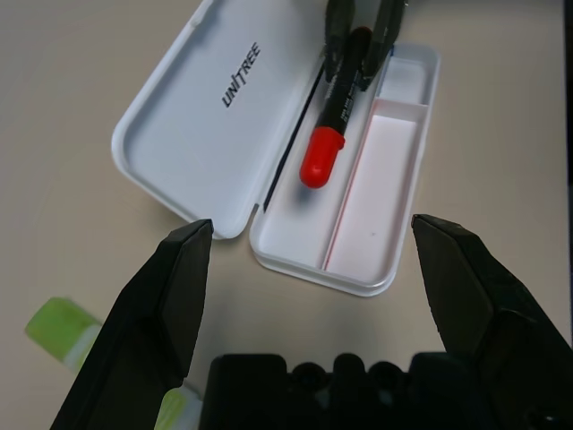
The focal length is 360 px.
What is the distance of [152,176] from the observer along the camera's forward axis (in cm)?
16.6

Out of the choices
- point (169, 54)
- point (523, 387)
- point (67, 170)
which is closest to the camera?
point (523, 387)

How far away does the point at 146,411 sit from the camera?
0.08m

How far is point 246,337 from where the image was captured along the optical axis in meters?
0.19

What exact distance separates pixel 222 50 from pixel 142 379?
0.18m

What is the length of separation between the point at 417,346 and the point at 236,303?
0.10 metres

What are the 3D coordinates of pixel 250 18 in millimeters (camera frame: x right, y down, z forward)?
(-24, -123, 217)

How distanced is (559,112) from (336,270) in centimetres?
20.0

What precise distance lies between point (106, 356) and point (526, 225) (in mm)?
228

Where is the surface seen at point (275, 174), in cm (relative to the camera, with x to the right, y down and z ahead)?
(-0.9, -2.8, 23.1)

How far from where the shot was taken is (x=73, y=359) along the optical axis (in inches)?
7.35

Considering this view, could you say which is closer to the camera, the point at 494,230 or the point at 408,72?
the point at 494,230

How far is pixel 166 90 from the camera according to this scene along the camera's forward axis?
0.562 feet

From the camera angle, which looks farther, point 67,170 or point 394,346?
point 67,170

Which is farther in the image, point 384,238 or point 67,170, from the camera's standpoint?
point 67,170

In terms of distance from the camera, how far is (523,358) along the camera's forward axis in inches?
2.78

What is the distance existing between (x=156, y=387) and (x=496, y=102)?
0.28m

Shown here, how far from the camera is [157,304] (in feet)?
0.26

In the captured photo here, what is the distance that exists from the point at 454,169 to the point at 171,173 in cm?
17.6

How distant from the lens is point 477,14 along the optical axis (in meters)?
0.30

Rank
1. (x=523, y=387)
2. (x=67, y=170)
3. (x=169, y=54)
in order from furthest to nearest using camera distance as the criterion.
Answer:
(x=67, y=170) → (x=169, y=54) → (x=523, y=387)

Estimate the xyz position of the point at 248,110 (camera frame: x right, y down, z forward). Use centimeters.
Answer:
(-2.5, -6.5, 21.8)

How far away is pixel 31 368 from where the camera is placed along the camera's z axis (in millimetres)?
188
